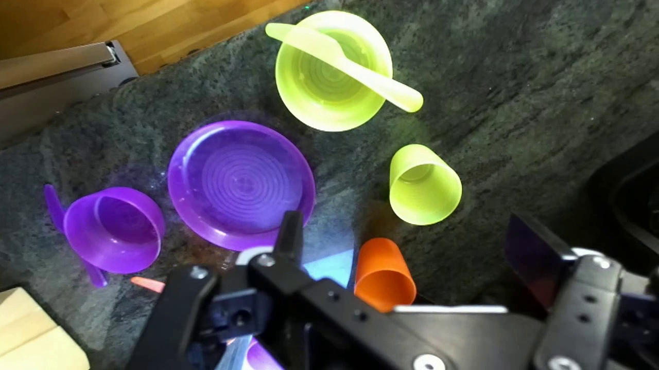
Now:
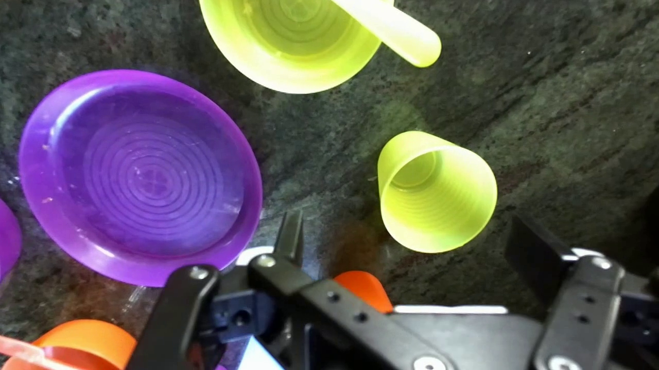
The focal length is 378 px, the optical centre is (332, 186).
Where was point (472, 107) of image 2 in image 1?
[453, 126]
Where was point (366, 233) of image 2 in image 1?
[385, 212]
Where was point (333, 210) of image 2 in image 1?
[361, 198]
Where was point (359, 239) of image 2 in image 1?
[380, 216]
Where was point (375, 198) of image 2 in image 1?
[390, 188]
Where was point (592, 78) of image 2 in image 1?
[537, 102]
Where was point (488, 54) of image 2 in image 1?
[461, 91]
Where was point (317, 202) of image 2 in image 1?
[351, 193]
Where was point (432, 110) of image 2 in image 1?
[425, 129]
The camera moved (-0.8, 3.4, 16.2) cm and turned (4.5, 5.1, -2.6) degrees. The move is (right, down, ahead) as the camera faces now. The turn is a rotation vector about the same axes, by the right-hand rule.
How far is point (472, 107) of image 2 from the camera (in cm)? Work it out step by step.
Same point in image 1: (453, 126)
Lens distortion: small
With the camera's turn undone = (453, 126) rotated by (-4.5, -5.1, 2.6) degrees = (418, 162)
Parallax in y = 162 − 107 = 55 px
Pixels from centre = 162 − 186 = -24 px
Depth = (focal length × move down − pixels from centre × move ahead) ÷ parallax = (378 × 3.4 − (-24) × 16.2) ÷ 55 = (1285.2 − (-388.8)) ÷ 55 = 1674 ÷ 55 = 30.4 cm
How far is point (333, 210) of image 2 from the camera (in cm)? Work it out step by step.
Same point in image 1: (361, 198)
Lens distortion: small
With the camera's turn undone = (361, 198) rotated by (-4.5, -5.1, 2.6) degrees = (326, 228)
Parallax in y = 228 − 210 = 18 px
Pixels from centre = 228 − 186 = 42 px
Depth = (focal length × move down − pixels from centre × move ahead) ÷ parallax = (378 × 3.4 − 42 × 16.2) ÷ 18 = (1285.2 − 680.4) ÷ 18 = 604.8 ÷ 18 = 33.6 cm
